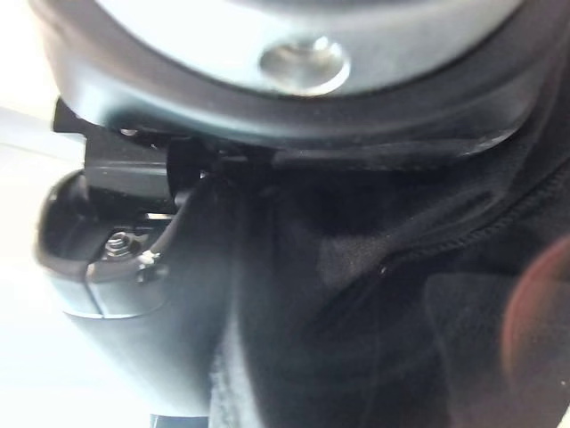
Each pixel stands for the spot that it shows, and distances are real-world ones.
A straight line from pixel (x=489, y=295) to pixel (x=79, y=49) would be 10.6cm long.
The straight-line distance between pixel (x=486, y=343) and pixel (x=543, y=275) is 2.4cm.
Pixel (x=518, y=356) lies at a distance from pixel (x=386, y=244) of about 4.4cm.
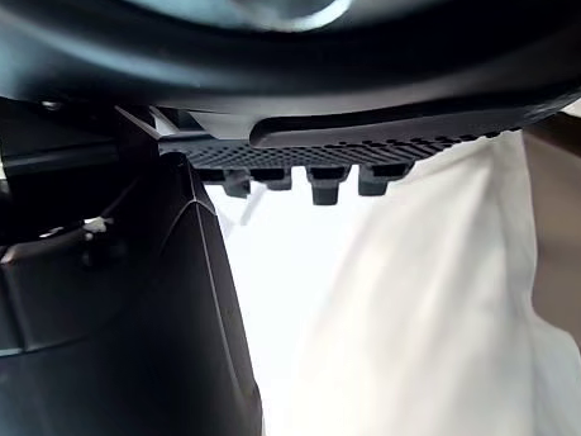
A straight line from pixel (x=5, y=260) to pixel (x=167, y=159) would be 3.0cm long.
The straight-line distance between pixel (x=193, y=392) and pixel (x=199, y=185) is 3.7cm.
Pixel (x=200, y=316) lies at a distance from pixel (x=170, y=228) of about 1.7cm.
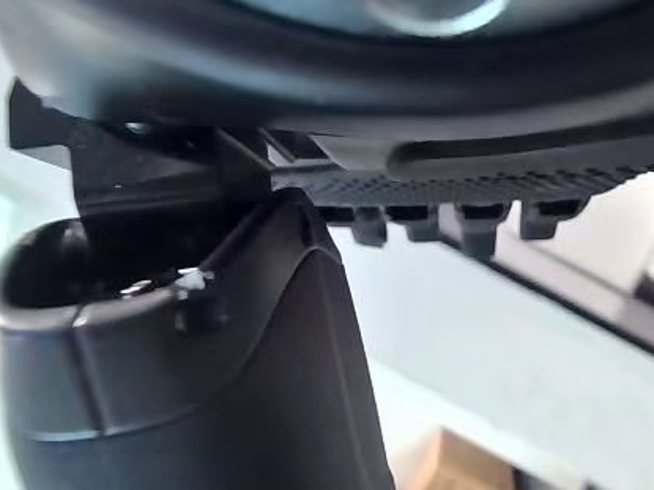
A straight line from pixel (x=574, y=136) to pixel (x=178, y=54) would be 4.9cm long.
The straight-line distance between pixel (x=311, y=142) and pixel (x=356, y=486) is 5.3cm.
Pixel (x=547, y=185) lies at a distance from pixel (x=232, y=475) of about 6.2cm.
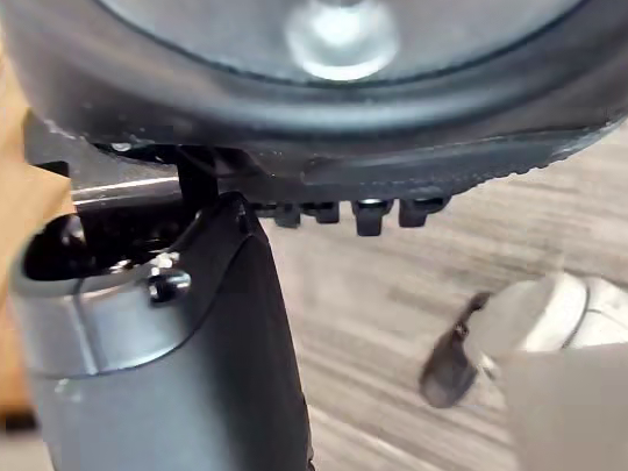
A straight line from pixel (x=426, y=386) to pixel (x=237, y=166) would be 55.7cm long.
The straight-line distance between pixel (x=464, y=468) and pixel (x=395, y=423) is 10.7cm.
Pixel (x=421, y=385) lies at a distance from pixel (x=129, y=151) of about 57.1cm.
